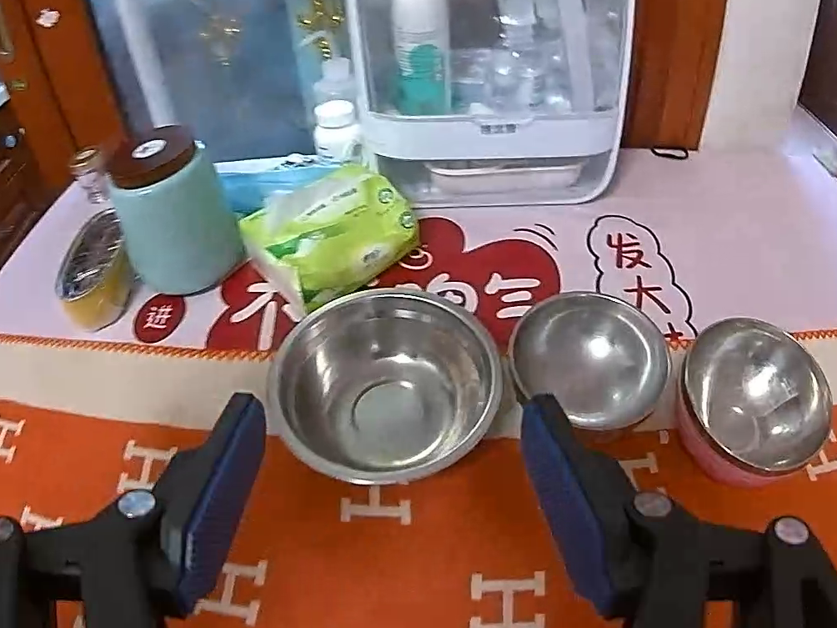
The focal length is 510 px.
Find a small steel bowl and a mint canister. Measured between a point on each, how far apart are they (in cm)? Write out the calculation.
Small steel bowl: pixel (383, 385), depth ≈ 37.3 cm
Mint canister: pixel (180, 231), depth ≈ 41.9 cm
Offset in the image plane ≈ 21.6 cm
Depth offset = 41.9 − 37.3 = 4.6 cm
Straight-line distance = √(offset in the image plane² + depth offset²) = √(21.6² + 4.6²) = 22.1 cm
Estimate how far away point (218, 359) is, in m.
0.403
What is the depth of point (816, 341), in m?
0.344
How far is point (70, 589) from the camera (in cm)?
6.0
